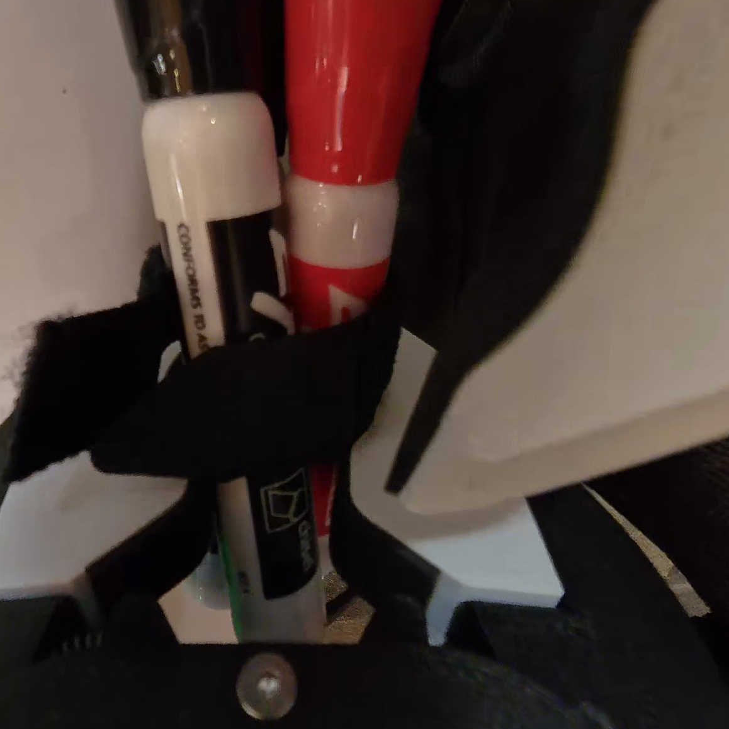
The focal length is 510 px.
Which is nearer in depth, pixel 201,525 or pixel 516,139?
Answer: That's pixel 201,525.
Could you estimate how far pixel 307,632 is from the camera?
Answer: The depth is 0.098 meters.
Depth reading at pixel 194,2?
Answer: Around 0.049 meters.
